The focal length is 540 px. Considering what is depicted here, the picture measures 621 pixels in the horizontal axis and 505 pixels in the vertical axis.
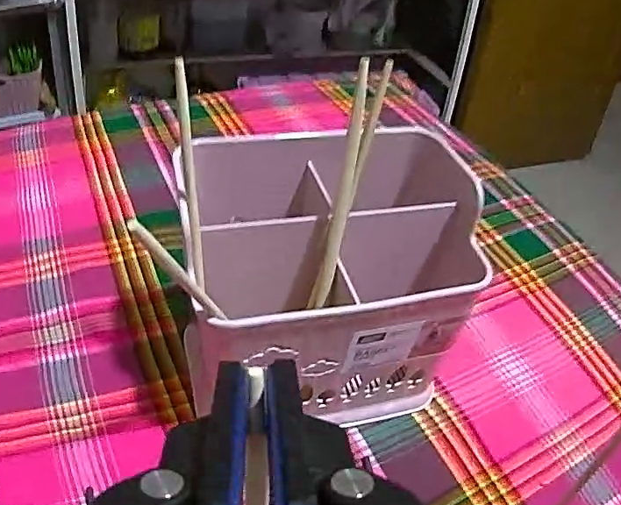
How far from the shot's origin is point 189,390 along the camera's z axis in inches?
12.41

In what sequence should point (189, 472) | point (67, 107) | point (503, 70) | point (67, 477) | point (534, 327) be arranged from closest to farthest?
point (189, 472), point (67, 477), point (534, 327), point (67, 107), point (503, 70)

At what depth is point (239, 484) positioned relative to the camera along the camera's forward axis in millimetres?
82

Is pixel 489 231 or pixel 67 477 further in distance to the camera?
pixel 489 231

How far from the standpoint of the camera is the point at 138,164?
478mm

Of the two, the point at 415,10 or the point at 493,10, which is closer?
the point at 493,10

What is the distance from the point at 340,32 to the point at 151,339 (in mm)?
1403

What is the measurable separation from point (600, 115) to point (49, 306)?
87.43 inches

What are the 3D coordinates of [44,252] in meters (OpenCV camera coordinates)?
(-0.204, 0.001, 0.379)

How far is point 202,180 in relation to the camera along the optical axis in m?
0.275

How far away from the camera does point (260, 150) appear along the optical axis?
10.95 inches

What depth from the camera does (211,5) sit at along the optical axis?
4.451 feet

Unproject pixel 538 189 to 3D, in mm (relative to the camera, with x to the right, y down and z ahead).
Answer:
(839, -221, 1840)

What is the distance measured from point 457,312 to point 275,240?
0.321 ft

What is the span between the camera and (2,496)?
240 mm

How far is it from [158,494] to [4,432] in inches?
10.09

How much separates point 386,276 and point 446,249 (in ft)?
0.122

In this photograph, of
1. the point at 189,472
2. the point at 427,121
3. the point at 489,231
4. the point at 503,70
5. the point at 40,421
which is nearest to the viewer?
the point at 189,472

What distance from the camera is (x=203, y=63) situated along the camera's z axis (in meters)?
1.438

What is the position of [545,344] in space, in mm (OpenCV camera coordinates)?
(177, 69, 374)

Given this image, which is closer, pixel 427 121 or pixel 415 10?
pixel 427 121

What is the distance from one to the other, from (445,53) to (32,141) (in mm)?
1287

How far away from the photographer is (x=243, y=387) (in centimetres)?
11.2
